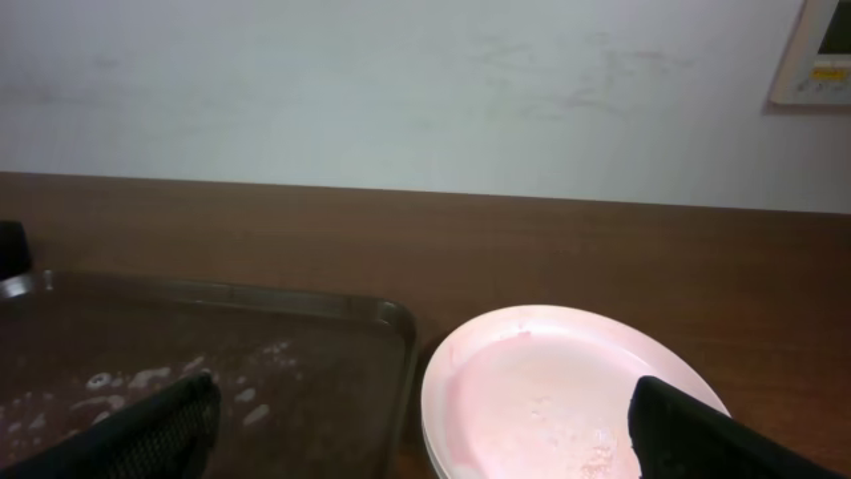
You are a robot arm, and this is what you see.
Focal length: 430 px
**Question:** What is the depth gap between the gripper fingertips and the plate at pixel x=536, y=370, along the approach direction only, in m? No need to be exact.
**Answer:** 0.18 meters.

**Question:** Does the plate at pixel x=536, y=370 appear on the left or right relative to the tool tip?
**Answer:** Right.

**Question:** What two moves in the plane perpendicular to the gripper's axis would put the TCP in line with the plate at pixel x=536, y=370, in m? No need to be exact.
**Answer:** 0.08 meters to the right; 0.15 meters down.

